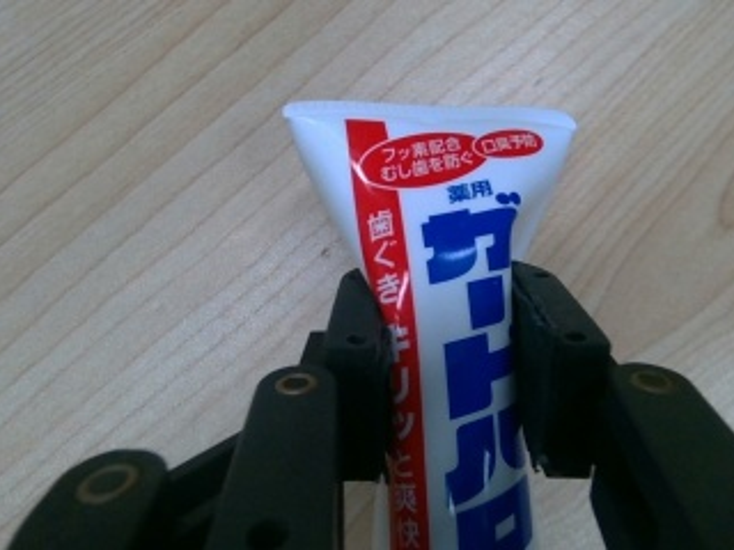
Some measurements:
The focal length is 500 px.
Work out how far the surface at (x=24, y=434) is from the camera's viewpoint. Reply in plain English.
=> It's roughly 12.8 cm from the lens.
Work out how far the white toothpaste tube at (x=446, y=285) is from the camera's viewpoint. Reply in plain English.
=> It's roughly 8.4 cm from the lens.
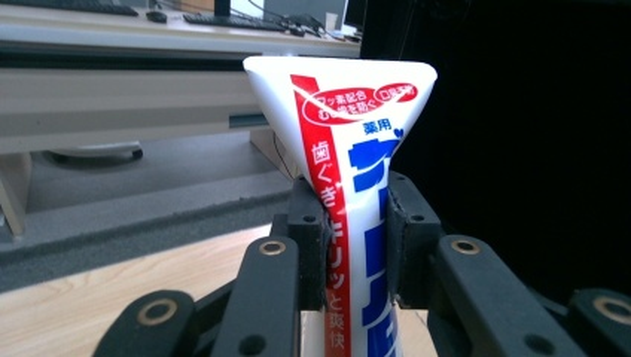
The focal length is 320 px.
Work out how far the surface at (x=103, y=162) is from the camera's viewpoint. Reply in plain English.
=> It's roughly 166.7 cm from the lens.
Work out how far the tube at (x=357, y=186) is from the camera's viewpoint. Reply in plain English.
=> It's roughly 8.9 cm from the lens.
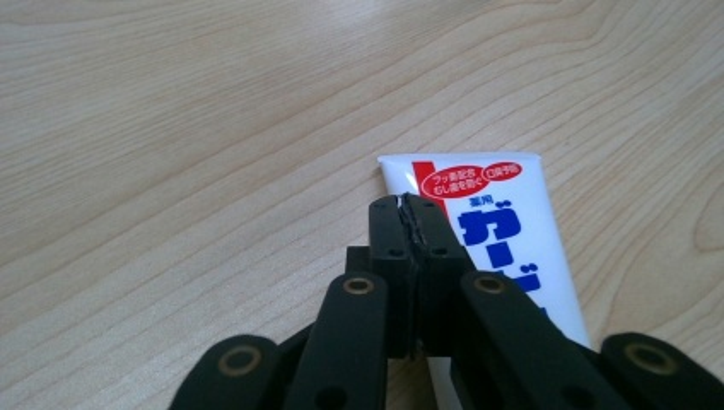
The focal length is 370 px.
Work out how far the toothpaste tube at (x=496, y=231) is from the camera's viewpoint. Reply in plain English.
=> It's roughly 11.7 cm from the lens.
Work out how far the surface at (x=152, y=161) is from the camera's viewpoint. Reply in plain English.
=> It's roughly 13.9 cm from the lens.
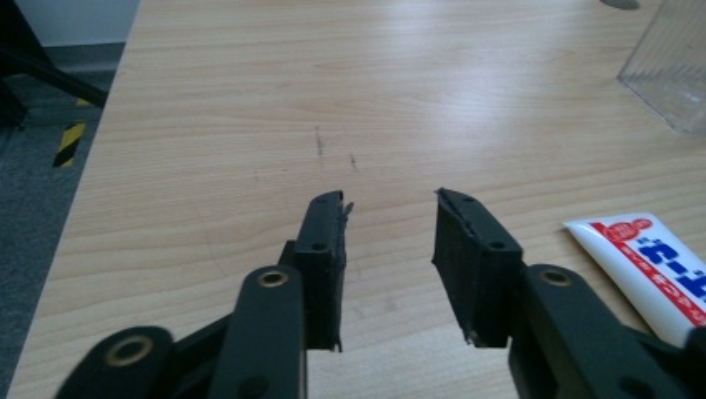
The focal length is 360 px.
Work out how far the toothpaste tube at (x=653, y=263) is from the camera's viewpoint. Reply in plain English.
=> It's roughly 19.9 cm from the lens.
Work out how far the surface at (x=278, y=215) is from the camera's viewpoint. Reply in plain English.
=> It's roughly 21.5 cm from the lens.
